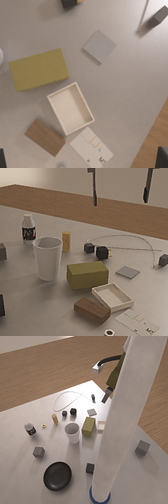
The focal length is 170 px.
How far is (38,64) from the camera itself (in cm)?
30.8

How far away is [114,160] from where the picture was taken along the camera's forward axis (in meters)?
0.370

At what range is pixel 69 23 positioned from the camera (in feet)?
1.192

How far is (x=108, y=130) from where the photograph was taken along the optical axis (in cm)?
36.9

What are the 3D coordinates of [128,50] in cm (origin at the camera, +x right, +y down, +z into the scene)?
(10.0, -7.6, 37.8)

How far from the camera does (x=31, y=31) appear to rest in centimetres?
35.3

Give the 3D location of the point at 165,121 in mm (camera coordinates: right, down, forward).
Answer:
(641, 295, 1346)

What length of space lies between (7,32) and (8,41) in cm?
2.0

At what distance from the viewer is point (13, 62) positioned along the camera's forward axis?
303mm

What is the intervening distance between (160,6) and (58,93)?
30.2 cm

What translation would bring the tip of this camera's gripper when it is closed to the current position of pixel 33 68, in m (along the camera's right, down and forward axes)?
(-0.092, -0.079, 0.194)

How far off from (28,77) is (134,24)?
0.854 ft

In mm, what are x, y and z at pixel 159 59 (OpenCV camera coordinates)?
(171, -55, 386)

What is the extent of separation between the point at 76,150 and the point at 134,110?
0.154 m

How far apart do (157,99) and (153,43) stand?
5.03 inches

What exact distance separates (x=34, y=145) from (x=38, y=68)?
166mm

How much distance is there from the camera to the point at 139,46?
1.250 ft

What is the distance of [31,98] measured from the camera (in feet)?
1.151

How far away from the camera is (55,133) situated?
0.353 m
